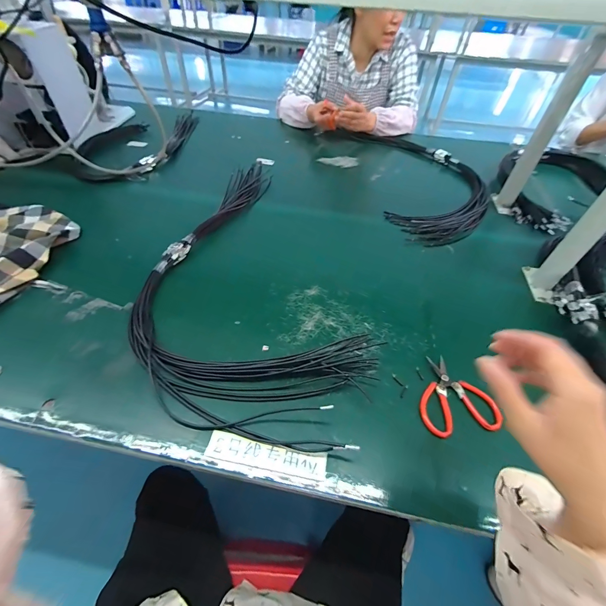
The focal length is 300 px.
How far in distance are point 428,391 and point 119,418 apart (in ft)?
1.478

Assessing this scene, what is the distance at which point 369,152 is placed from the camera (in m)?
1.114

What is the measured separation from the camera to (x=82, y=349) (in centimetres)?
48.6

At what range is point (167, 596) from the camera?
40.5 centimetres

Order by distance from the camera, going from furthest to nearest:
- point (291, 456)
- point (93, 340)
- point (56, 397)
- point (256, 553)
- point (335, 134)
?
point (335, 134) → point (256, 553) → point (93, 340) → point (56, 397) → point (291, 456)

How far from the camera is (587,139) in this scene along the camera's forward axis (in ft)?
4.219

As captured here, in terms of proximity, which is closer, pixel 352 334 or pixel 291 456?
pixel 291 456

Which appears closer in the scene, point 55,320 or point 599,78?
point 55,320

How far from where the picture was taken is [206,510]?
61.2 cm

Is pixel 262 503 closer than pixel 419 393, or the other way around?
pixel 419 393

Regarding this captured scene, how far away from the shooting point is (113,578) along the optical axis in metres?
0.475

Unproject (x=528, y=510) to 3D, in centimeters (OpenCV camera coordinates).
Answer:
(21.1, 19.4, 28.1)

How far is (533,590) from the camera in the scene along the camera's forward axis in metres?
0.230

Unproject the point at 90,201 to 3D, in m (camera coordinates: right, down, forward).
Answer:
(-0.580, -0.277, 0.820)

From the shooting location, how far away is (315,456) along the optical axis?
1.266 ft

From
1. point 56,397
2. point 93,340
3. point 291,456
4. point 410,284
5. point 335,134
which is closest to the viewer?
point 291,456

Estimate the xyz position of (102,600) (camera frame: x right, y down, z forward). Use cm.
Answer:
(-30.6, 45.5, 46.0)

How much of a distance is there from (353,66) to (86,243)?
1.160 m

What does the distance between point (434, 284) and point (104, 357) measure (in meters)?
0.621

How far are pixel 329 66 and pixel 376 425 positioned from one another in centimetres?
134.8

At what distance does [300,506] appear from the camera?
92.3 cm

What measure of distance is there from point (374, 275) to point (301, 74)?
1037 millimetres

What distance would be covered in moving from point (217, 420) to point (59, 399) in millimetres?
238
